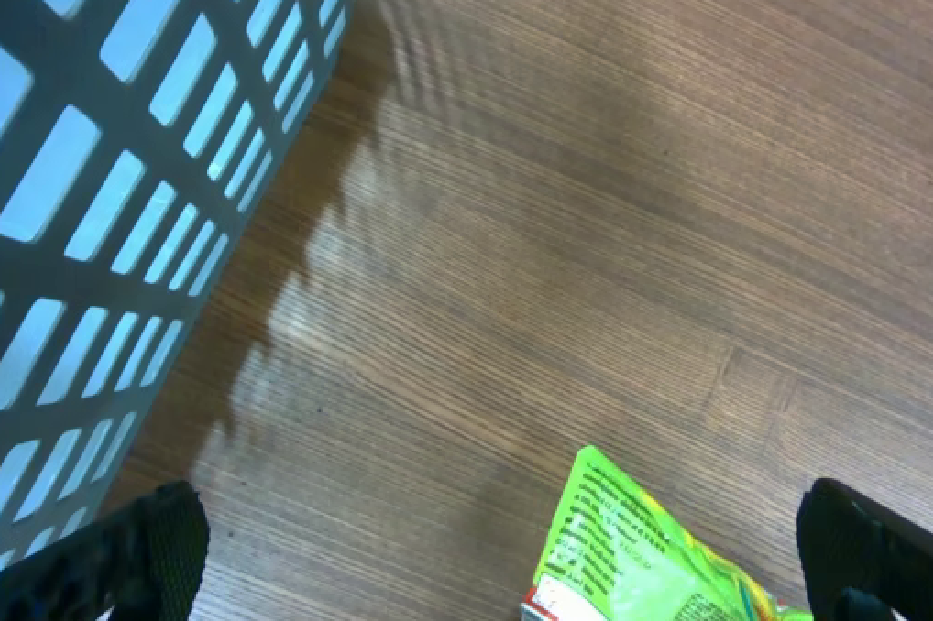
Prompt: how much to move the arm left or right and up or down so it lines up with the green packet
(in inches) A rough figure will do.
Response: 2 inches right, then 6 inches down

